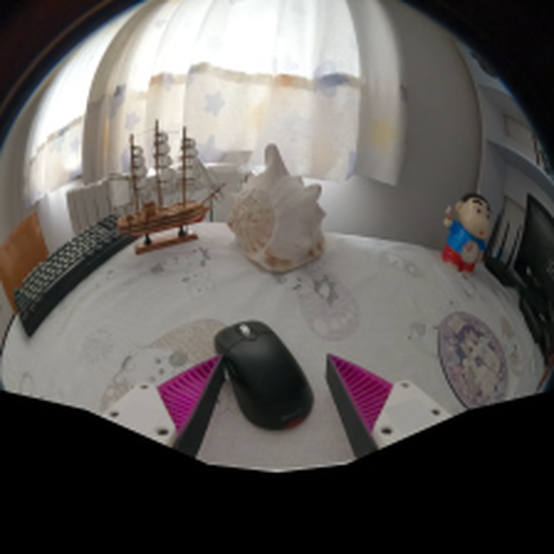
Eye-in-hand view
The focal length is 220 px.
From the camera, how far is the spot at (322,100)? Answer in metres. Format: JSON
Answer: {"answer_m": 0.407}
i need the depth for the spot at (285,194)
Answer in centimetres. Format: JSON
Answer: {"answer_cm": 31.3}
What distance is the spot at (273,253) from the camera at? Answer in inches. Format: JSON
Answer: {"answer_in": 13.4}
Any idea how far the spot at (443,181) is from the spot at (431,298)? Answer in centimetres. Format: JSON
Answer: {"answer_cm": 56.4}
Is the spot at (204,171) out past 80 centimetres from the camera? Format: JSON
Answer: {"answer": false}
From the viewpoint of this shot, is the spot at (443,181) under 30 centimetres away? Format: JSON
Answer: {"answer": false}
